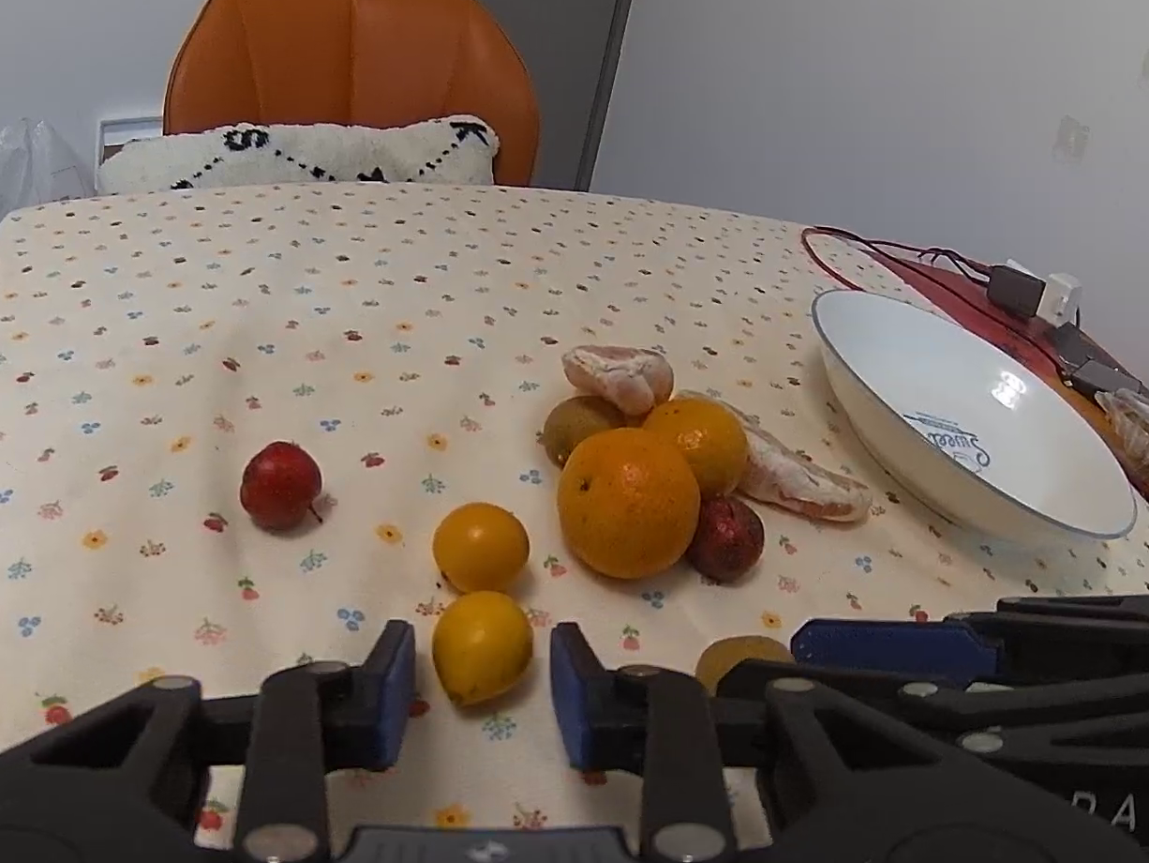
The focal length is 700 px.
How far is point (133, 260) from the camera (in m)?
0.32
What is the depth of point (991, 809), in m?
0.05
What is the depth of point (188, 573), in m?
0.18
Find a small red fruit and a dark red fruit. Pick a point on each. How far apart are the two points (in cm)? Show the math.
Small red fruit: pixel (280, 486), depth ~ 18.7 cm
Dark red fruit: pixel (725, 537), depth ~ 20.1 cm
Difference in the image plane ~ 13.0 cm
Depth difference = 20.1 - 18.7 = 1.4 cm
Total distance = sqrt(difference in the image plane**2 + depth difference**2) = sqrt(13.0**2 + 1.4**2) = 13.1 cm
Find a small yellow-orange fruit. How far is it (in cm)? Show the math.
Location: (482, 647)
Opposite edges: (466, 595), (499, 698)
Span in pixels = sqrt((499 - 466)**2 + (698 - 595)**2) = 108 px
Real span ~ 2.5 cm
Depth = focal length * real span / span in pixels = 700 * 2.5 / 108 = 16.2 cm
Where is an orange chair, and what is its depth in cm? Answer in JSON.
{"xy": [350, 73], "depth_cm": 78.9}
